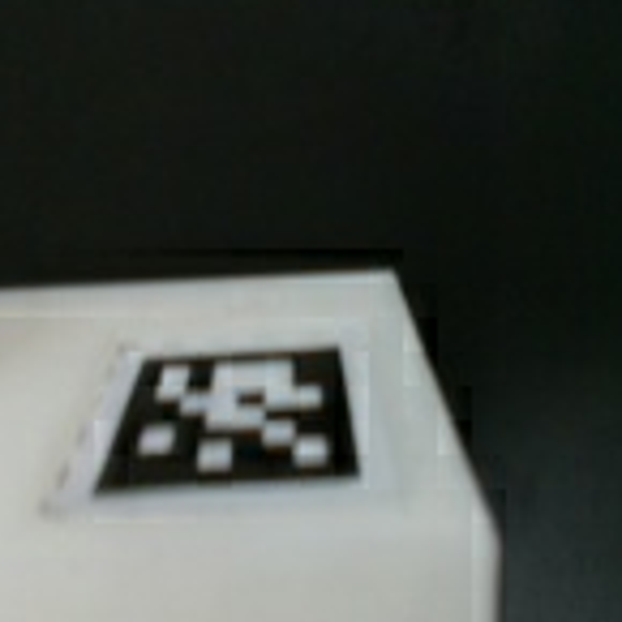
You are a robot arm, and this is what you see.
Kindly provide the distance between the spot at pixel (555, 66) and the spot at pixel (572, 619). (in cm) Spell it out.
Four centimetres
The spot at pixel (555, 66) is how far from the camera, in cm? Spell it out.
Nine centimetres
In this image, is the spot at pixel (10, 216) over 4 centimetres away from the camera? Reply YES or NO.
YES
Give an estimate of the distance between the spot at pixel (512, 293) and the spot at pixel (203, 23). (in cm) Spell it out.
Four centimetres
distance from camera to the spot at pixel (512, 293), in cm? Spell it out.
Nine centimetres
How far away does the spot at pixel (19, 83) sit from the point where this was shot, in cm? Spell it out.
Nine centimetres
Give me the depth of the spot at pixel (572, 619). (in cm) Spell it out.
Ten centimetres
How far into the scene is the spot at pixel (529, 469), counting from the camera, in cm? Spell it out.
Nine centimetres
